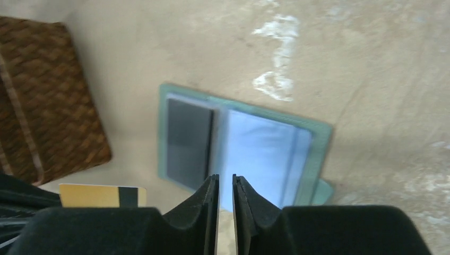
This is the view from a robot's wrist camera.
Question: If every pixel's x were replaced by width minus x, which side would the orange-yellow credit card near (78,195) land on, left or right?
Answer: right

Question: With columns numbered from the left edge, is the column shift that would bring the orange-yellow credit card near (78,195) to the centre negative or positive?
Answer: positive

